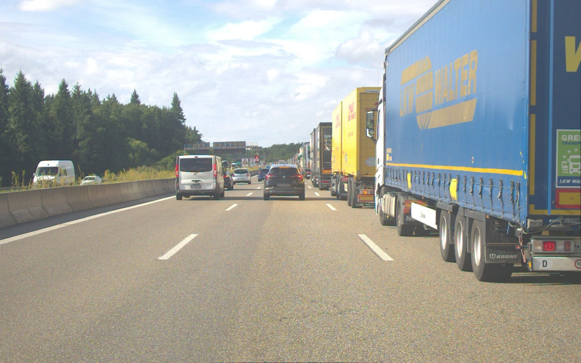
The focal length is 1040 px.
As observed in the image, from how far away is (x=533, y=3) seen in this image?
10415 mm

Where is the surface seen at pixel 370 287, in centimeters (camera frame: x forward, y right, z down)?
(1289, 102, 136)

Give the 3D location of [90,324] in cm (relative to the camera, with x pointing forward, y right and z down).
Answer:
(1001, -191, 141)

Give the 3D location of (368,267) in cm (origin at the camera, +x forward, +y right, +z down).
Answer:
(1509, 117, 130)

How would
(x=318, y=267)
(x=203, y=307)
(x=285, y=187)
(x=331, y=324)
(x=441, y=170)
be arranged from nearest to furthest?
(x=331, y=324), (x=203, y=307), (x=318, y=267), (x=441, y=170), (x=285, y=187)

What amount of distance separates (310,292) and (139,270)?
360cm

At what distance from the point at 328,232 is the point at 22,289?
10.9 metres

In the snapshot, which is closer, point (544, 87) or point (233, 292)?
point (544, 87)

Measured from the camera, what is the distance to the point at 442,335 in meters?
9.27

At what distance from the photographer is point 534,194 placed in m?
10.4

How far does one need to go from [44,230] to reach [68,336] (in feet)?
50.4

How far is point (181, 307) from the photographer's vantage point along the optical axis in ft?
36.7

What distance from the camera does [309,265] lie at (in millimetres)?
15639

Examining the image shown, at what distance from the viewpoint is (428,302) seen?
1138cm

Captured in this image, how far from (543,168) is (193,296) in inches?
168

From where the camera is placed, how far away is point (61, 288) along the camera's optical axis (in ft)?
42.4

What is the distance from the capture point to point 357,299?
38.8ft

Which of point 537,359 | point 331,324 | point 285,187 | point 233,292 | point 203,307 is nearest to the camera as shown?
point 537,359

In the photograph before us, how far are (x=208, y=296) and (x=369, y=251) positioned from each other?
6.54 m

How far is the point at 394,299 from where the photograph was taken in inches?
465

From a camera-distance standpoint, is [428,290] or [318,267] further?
[318,267]

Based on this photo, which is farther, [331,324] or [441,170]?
[441,170]

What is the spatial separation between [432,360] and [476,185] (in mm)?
5689
